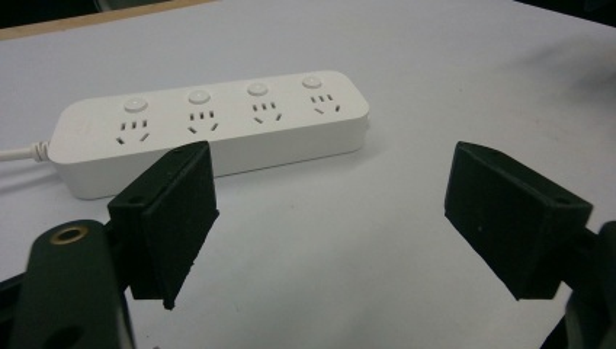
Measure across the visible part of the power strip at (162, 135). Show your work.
Real size ≈ 19.8 cm
Edge pixels: (50, 156), (363, 99)
Size in the image = √((363 − 50)² + (156 − 99)²) = 318 px
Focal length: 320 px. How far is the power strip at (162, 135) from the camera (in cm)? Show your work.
Distance = focal length × real size / size in the image = 320 × 19.8 / 318 = 19.9 cm
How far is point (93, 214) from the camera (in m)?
0.186
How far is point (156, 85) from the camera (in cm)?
29.2
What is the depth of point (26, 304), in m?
0.051
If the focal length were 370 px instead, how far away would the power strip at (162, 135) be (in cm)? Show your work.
Distance = focal length × real size / size in the image = 370 × 19.8 / 318 = 23.0 cm
